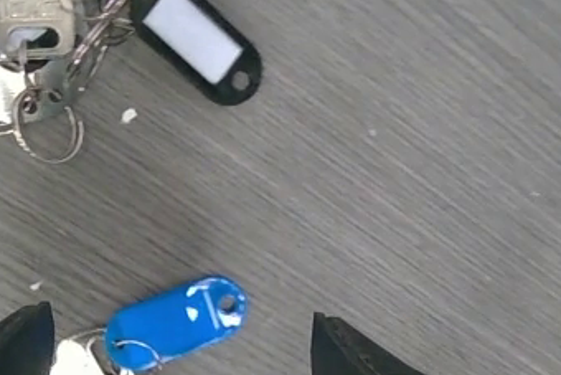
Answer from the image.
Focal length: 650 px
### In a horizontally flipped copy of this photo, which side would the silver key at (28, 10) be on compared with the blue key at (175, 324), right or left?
right

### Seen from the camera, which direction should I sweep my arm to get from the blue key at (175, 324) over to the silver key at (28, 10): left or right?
left

